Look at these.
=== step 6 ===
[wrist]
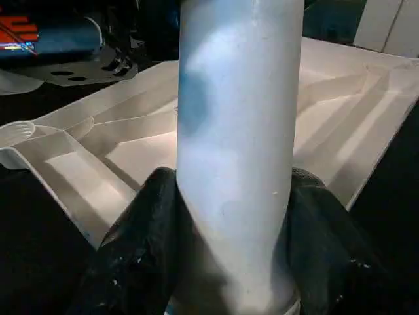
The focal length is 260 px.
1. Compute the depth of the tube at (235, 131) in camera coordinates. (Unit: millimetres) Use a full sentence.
The estimated depth of the tube at (235, 131) from the camera is 77 mm.
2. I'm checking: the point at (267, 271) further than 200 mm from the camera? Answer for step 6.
no
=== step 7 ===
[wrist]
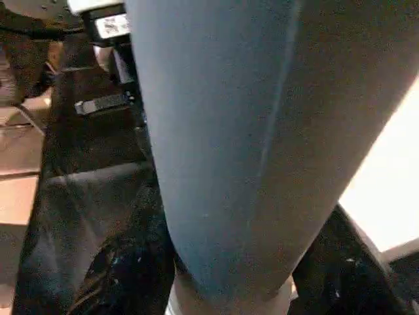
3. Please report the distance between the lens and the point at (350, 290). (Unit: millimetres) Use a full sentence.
The z-distance from the camera to the point at (350, 290) is 65 mm.
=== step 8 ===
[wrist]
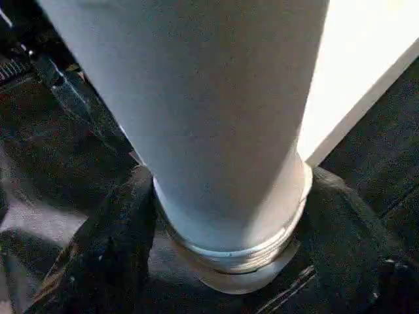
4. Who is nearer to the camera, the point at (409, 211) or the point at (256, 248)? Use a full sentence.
Between the point at (409, 211) and the point at (256, 248), the one closer to the camera is the point at (256, 248).
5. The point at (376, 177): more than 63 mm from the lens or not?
yes
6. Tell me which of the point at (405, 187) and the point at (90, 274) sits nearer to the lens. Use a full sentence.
From the camera's viewpoint, the closer of the point at (405, 187) and the point at (90, 274) is the point at (90, 274).
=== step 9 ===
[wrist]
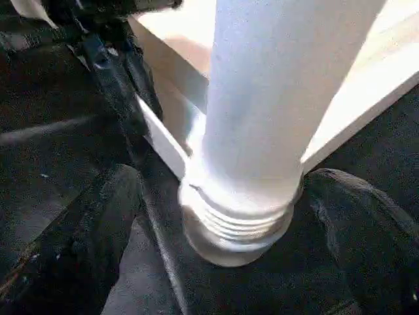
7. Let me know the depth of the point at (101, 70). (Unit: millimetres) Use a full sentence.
The point at (101, 70) sits 170 mm from the camera.
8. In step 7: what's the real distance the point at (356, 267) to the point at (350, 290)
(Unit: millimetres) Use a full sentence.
The Euclidean distance from the point at (356, 267) to the point at (350, 290) measures 6 mm.
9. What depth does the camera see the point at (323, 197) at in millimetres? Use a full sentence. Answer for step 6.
From the lens, the point at (323, 197) is about 79 mm away.
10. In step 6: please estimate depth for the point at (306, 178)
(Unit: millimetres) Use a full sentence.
The z-distance from the camera to the point at (306, 178) is 91 mm.
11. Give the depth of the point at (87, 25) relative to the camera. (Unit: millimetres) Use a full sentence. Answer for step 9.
Relative to the camera, the point at (87, 25) sits at a depth of 171 mm.
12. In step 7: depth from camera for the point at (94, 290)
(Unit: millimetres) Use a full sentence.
The z-distance from the camera to the point at (94, 290) is 58 mm.
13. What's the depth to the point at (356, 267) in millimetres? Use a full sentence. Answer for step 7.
Along the camera's viewing axis, the point at (356, 267) is 64 mm out.
